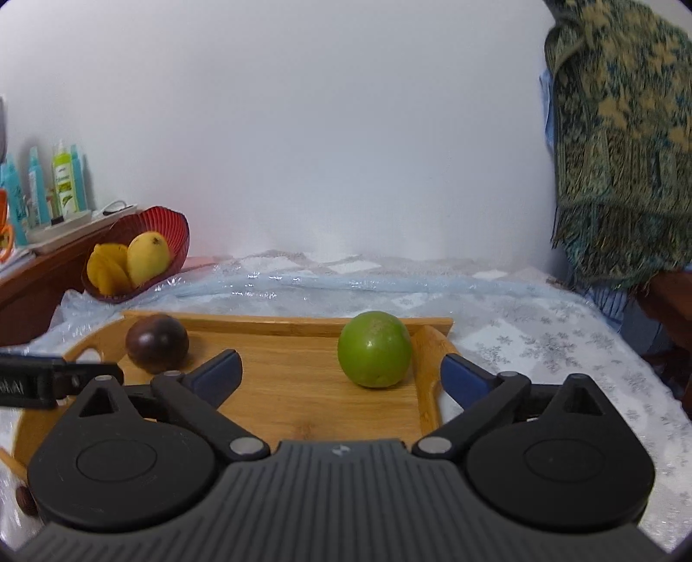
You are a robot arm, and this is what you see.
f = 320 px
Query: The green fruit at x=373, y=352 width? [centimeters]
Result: To fit around the green fruit at x=373, y=352, the fingers should spread 5.5 centimeters.
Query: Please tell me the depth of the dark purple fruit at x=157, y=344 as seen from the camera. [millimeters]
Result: The camera is separated from the dark purple fruit at x=157, y=344 by 246 millimeters.
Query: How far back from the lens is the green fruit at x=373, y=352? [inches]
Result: The green fruit at x=373, y=352 appears at a camera distance of 8.8 inches.
